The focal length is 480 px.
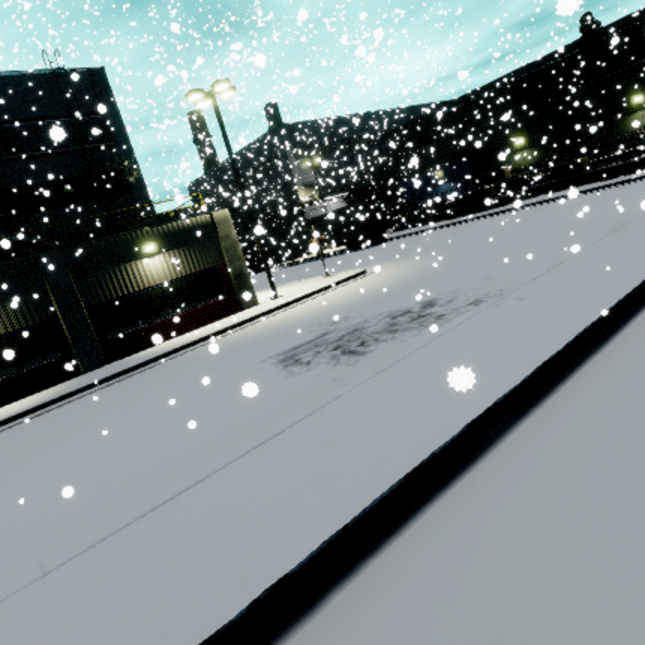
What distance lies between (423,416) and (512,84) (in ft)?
160

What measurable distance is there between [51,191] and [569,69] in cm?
4174

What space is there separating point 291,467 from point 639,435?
3850 millimetres

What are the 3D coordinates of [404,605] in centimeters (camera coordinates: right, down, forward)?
(66, 233, 387)

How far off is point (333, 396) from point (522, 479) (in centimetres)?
327

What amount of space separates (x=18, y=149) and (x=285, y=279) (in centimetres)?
1887

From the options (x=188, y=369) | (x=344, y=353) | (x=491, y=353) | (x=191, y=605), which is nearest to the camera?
(x=191, y=605)

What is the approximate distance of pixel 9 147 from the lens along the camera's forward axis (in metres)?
24.6

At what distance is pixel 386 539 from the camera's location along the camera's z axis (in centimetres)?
473

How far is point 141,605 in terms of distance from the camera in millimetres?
3989

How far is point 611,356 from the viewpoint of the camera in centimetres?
754

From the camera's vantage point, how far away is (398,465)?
514 centimetres

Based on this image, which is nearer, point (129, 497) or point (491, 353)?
point (129, 497)

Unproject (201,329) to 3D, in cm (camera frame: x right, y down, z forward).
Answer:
(-547, 36, 2117)

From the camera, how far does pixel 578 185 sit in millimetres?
35257

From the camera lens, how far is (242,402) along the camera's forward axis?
981 centimetres

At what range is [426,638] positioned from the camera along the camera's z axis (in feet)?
11.5

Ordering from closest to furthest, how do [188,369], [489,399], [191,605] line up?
[191,605] < [489,399] < [188,369]

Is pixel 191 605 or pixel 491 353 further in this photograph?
pixel 491 353

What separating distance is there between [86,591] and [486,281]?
42.6 feet

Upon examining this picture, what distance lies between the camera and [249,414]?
352 inches

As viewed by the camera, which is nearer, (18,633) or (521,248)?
(18,633)

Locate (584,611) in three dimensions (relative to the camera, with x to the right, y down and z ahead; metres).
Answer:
(1.85, 2.06, 3.43)
